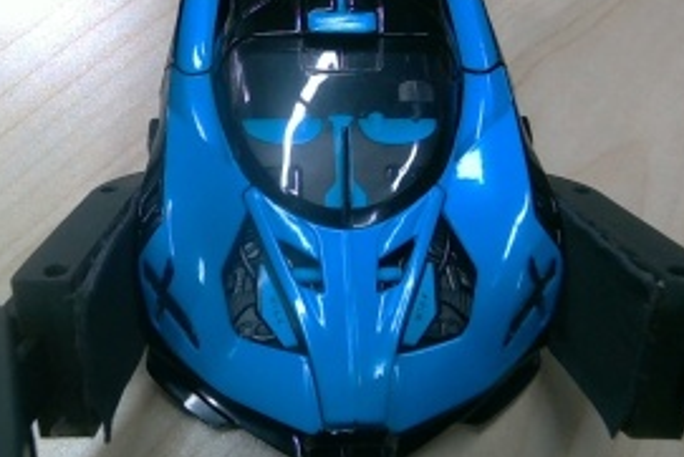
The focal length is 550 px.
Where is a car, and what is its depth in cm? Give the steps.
Position in the image: (352, 268)
Edges: (147, 167), (538, 167)
Size in pixels = 538 − 147 = 391 px
Actual size ≈ 5.9 cm
Depth = focal length × actual size ÷ size in pixels = 550 × 5.9 ÷ 391 = 8.3 cm
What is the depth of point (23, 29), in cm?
14.0
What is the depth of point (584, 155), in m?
0.121
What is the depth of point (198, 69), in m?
0.091
